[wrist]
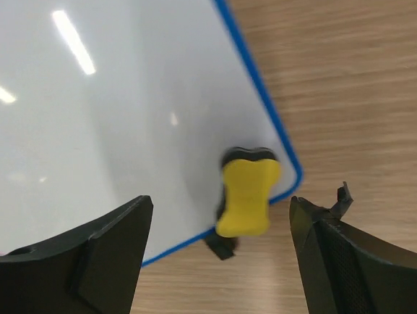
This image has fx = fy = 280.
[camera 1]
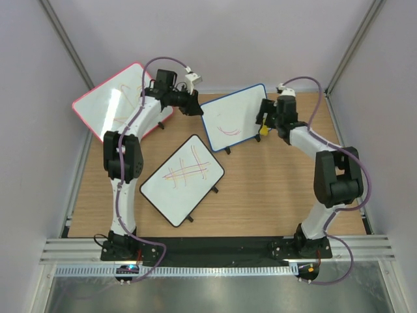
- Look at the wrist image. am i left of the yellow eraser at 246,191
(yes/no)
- Yes
